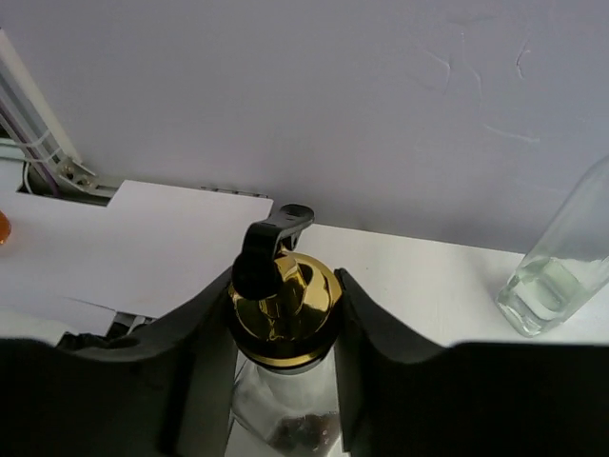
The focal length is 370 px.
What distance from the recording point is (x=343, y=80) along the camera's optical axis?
35.9 centimetres

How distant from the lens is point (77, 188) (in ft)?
1.68

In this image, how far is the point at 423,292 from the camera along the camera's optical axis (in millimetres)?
406

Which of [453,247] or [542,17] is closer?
[542,17]

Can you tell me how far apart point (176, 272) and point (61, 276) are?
136mm

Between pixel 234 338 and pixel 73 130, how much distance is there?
50.2cm

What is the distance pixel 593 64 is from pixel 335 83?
0.22 meters

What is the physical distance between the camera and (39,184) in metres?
0.52

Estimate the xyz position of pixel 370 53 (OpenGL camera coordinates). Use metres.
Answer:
(0.060, 0.163, -0.336)

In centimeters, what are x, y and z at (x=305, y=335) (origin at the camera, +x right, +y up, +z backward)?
(0.0, -3.0, -10.9)

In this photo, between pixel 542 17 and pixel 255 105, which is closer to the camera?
pixel 542 17

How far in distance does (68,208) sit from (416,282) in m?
0.46

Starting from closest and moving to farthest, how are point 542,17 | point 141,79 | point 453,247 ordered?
point 542,17, point 141,79, point 453,247

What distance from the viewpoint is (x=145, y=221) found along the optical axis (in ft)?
1.56

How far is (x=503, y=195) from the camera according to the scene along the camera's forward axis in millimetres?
419

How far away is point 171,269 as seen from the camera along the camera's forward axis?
0.43m

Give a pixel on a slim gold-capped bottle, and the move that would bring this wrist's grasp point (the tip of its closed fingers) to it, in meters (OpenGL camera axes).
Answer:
(285, 324), offset (0.001, -0.010, 0.041)

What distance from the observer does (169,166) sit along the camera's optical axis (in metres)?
0.50
